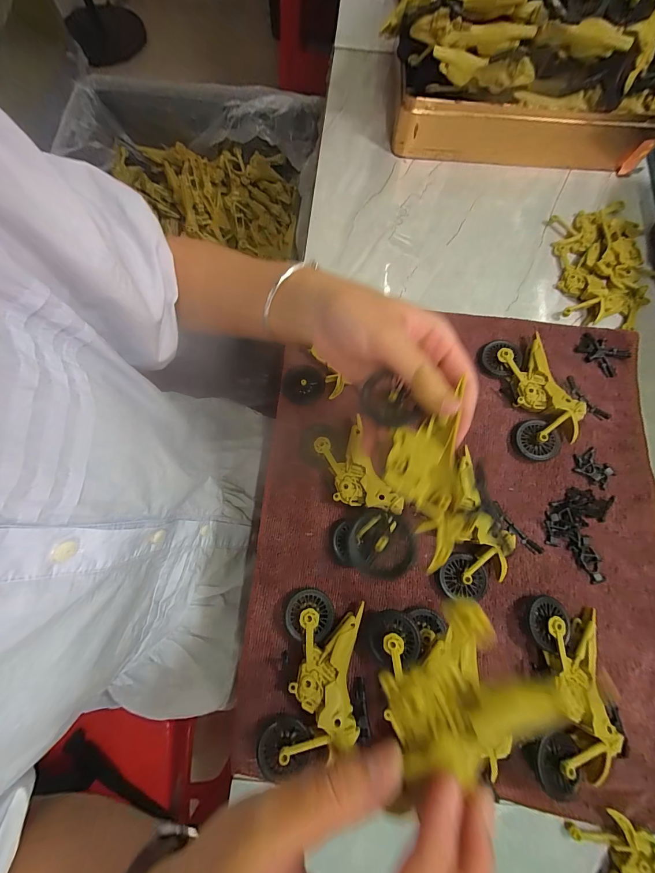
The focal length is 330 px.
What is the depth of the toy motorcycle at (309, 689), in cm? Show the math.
Opposite edges: (362, 601), (265, 776)
Physical size ≈ 14.6 cm
Apparent size = √((362 - 265)² + (776 - 601)²) = 200 px
Distance = focal length × physical size / apparent size = 330 × 14.6 / 200 = 24.1 cm
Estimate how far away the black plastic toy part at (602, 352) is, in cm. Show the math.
Opposite edges: (584, 332), (625, 360)
Physical size ≈ 4.9 cm
Apparent size = √((625 - 584)² + (360 - 332)²) = 50 px
Distance = focal length × physical size / apparent size = 330 × 4.9 / 50 = 32.3 cm
